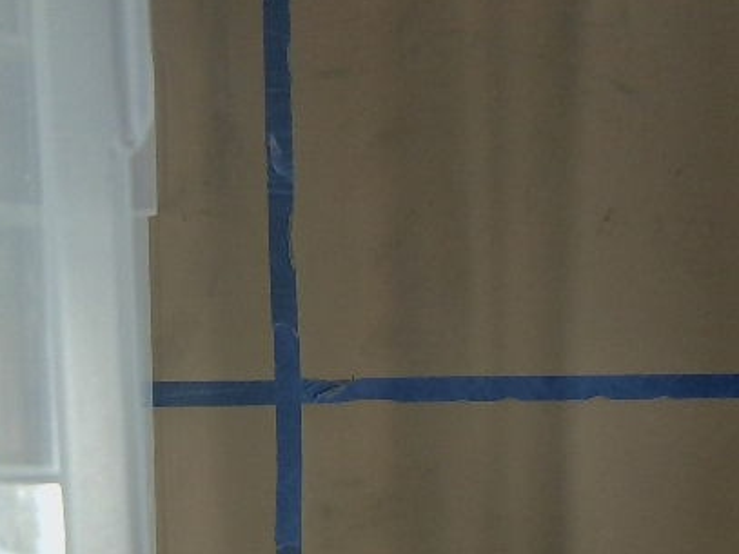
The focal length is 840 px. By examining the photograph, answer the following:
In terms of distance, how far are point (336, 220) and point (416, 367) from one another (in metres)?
0.07

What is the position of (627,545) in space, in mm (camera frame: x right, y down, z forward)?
(104, 108, 331)

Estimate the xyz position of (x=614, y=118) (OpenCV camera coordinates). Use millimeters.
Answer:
(93, -60, 322)

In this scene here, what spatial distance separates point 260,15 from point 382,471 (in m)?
0.18

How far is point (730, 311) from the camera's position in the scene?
0.33 metres

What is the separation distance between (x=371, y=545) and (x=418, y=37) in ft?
0.65

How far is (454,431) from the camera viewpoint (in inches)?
12.95

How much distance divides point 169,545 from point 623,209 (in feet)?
0.73

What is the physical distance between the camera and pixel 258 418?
0.33 meters

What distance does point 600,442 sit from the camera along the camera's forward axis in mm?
329

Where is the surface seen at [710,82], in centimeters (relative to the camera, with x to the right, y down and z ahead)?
(12.9, -7.3, 32.1)

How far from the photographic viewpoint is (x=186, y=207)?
0.32 meters

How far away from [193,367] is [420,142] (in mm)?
122

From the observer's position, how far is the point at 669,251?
0.33 metres

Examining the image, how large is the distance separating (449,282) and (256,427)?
94mm

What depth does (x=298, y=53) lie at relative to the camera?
32.0 centimetres

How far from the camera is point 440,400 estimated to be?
0.33 meters

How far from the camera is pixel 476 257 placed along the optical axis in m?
0.33
